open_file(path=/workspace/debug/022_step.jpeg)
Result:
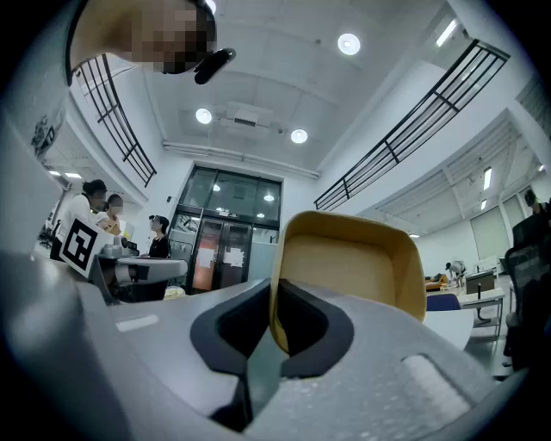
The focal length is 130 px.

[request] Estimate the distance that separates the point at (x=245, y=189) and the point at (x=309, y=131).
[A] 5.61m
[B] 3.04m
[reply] [B] 3.04m
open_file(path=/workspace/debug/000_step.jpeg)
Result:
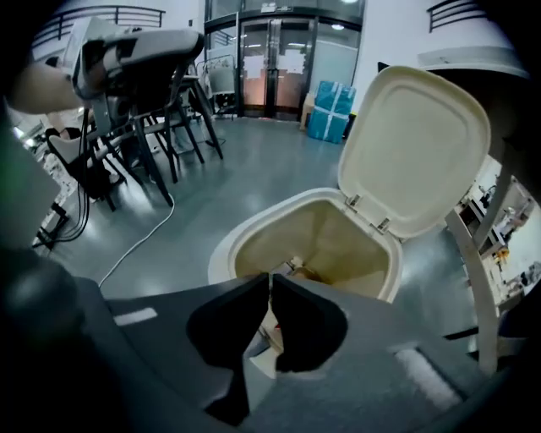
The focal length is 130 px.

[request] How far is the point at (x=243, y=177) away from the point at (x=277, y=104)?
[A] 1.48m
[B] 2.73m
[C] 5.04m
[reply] [B] 2.73m
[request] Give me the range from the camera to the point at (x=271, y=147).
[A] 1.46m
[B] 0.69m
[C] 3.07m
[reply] [A] 1.46m
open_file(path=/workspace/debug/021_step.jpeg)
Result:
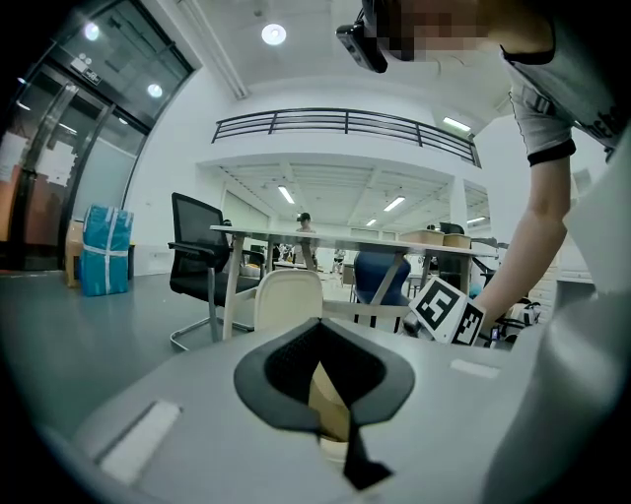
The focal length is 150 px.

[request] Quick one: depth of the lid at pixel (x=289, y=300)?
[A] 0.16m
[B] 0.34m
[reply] [B] 0.34m
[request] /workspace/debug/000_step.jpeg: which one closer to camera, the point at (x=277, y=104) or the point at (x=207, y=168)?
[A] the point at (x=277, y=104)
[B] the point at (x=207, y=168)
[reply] [B] the point at (x=207, y=168)
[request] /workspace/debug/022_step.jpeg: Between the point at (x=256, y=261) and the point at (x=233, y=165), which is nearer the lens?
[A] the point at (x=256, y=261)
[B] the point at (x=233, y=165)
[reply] [A] the point at (x=256, y=261)
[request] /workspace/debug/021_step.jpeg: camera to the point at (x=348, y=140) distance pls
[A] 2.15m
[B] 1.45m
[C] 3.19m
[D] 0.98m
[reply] [A] 2.15m
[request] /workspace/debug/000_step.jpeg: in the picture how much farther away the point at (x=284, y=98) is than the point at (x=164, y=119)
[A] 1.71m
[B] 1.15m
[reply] [A] 1.71m
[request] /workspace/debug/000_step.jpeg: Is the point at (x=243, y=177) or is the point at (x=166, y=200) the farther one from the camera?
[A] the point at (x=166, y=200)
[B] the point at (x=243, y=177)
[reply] [B] the point at (x=243, y=177)
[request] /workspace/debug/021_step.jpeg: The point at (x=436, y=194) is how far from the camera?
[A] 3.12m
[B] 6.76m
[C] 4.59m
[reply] [A] 3.12m
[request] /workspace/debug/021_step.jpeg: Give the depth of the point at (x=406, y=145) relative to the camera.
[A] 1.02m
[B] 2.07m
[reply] [B] 2.07m
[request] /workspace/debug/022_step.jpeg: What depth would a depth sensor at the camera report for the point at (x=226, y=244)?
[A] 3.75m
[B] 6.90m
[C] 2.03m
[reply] [A] 3.75m
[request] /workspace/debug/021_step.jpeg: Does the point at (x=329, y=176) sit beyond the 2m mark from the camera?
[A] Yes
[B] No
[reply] [A] Yes
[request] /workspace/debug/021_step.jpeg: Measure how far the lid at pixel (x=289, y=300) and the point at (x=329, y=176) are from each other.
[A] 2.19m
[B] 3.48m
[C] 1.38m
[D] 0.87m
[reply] [B] 3.48m
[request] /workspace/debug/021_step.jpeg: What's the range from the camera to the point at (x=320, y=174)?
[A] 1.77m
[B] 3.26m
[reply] [B] 3.26m
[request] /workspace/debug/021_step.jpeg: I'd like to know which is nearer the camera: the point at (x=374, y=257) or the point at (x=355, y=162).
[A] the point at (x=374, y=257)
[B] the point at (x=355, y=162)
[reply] [A] the point at (x=374, y=257)
